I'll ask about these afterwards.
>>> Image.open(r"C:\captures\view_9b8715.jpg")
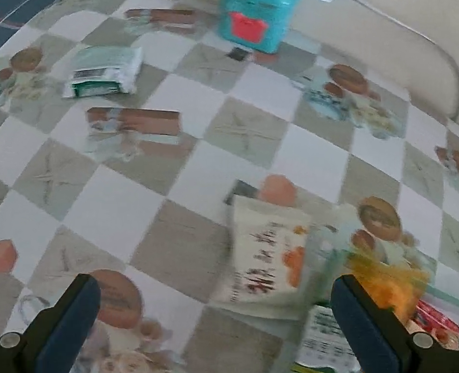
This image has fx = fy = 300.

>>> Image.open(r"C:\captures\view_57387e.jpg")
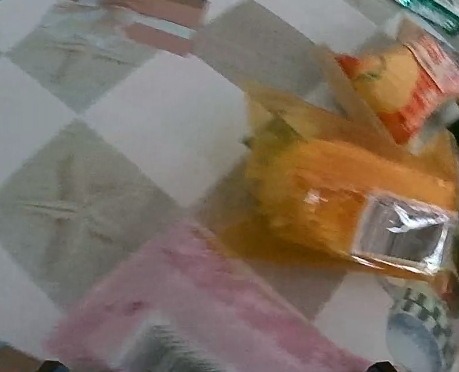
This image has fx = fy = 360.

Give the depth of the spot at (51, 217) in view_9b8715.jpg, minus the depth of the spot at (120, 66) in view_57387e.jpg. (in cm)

5.8

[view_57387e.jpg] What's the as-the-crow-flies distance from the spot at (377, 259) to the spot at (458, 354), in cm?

9.1

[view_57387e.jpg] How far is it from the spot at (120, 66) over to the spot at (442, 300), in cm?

19.4

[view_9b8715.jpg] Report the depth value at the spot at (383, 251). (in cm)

24.7

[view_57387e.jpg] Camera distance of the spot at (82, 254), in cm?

12.6

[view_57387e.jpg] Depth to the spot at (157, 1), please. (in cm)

18.1

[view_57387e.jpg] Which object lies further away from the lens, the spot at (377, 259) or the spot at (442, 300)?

spot at (442, 300)

